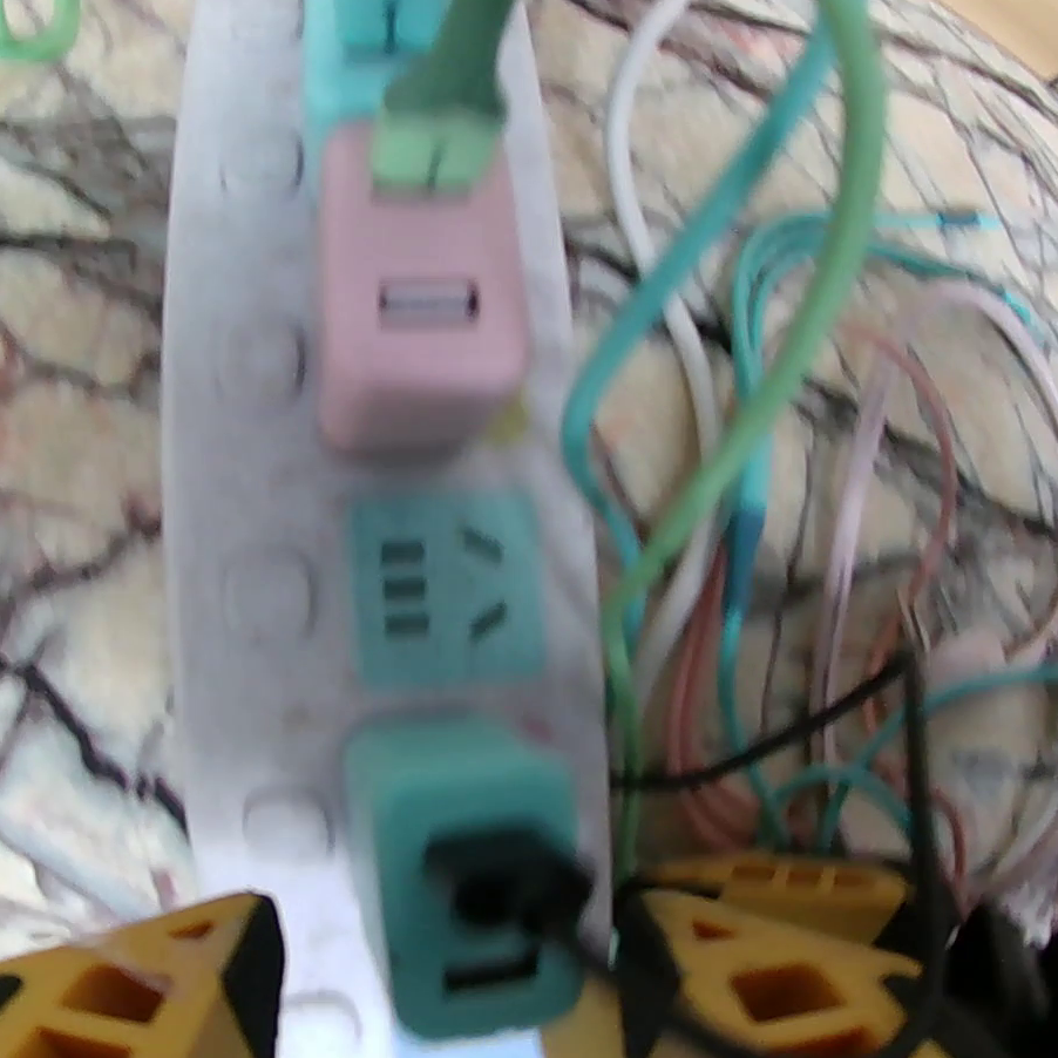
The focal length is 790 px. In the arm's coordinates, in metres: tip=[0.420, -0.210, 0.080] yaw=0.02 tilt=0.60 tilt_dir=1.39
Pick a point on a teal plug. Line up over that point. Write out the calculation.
Teal plug: at (465, 892)
Going straight down, the gripper lands at: (416, 904)
Gap right in the image ~ 0.003 m
Gap up in the image ~ 0.007 m
Image right, in the arm's axes = (cos(yaw), sin(yaw)) = (cos(0.02), sin(0.02)) = (1.000, 0.020)
Image up, in the arm's axes = (-sin(yaw), cos(yaw)) = (-0.020, 1.000)
Move = gap right * image right + gap up * image up = 0.003 * (1.000, 0.020) + 0.007 * (-0.020, 1.000) = (0.003, 0.007) m
Target = tip + move = (0.420, -0.210) + (0.003, 0.007) = (0.423, -0.203) m
Distance to move = sqrt(0.003**2 + 0.007**2) = 0.008 m
Lined up to begin with (within 0.02 m)? 0.008 < 0.02, so yes
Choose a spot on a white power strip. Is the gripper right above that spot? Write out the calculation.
White power strip: at (242, 434)
Going straight down, the gripper lands at: (416, 904)
Gap right in the image ~ -0.025 m
Gap up in the image ~ 0.070 m
Image right, in the arm's axes = (cos(yaw), sin(yaw)) = (cos(0.02), sin(0.02)) = (1.000, 0.020)
Image up, in the arm's axes = (-sin(yaw), cos(yaw)) = (-0.020, 1.000)
Move = gap right * image right + gap up * image up = -0.025 * (1.000, 0.020) + 0.070 * (-0.020, 1.000) = (-0.026, 0.070) m
Target = tip + move = (0.420, -0.210) + (-0.026, 0.070) = (0.394, -0.140) m
Distance to move = sqrt((-0.026)**2 + 0.070**2) = 0.075 m
Lined up (within 0.02 m)? 0.075 >= 0.02, so no
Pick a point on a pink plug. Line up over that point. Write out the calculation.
Pink plug: at (418, 305)
Going straight down, the gripper lands at: (416, 904)
Gap right in the image ~ -0.001 m
Gap up in the image ~ 0.074 m
Image right, in the arm's axes = (cos(yaw), sin(yaw)) = (cos(0.02), sin(0.02)) = (1.000, 0.020)
Image up, in the arm's axes = (-sin(yaw), cos(yaw)) = (-0.020, 1.000)
Move = gap right * image right + gap up * image up = -0.001 * (1.000, 0.020) + 0.074 * (-0.020, 1.000) = (-0.002, 0.074) m
Target = tip + move = (0.420, -0.210) + (-0.002, 0.074) = (0.418, -0.136) m
Distance to move = sqrt((-0.002)**2 + 0.074**2) = 0.074 m
Lined up to begin with (within 0.02 m)? 0.074 >= 0.02, so no
